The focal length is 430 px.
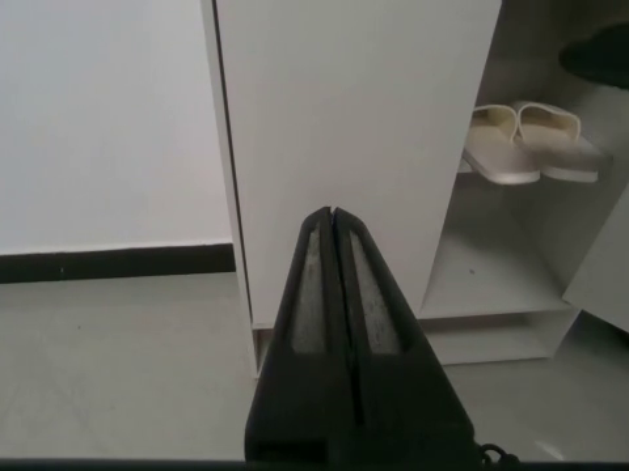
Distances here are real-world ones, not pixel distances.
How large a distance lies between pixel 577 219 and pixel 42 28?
0.717 meters

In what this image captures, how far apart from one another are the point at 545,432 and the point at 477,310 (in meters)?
0.196

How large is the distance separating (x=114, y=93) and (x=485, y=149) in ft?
1.588

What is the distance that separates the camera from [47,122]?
0.597 m

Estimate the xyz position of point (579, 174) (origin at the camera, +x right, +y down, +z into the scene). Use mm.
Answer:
(273, -63, 458)

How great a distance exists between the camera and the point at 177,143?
25.11 inches

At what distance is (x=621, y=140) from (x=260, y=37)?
1.360ft

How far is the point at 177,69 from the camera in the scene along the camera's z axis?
22.54 inches

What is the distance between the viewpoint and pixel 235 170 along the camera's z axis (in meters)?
0.390

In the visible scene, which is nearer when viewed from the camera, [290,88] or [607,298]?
[290,88]

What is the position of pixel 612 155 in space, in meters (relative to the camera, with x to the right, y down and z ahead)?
(0.336, -0.091, 0.503)

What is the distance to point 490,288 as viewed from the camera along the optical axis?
0.611 m

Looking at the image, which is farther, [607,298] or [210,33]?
[607,298]

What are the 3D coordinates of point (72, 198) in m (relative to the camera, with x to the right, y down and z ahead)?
(-0.386, -0.059, 0.675)

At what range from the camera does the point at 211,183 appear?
2.257 feet

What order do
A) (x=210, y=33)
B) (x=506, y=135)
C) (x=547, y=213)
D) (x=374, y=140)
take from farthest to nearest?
1. (x=547, y=213)
2. (x=506, y=135)
3. (x=374, y=140)
4. (x=210, y=33)

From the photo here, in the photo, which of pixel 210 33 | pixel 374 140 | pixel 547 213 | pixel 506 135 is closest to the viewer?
pixel 210 33

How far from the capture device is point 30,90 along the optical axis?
56.9cm

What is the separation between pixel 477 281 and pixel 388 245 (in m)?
0.214

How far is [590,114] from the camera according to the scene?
0.543 m

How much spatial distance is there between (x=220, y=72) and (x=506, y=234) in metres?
0.539

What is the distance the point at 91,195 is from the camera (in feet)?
2.216

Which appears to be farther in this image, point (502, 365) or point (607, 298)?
point (502, 365)
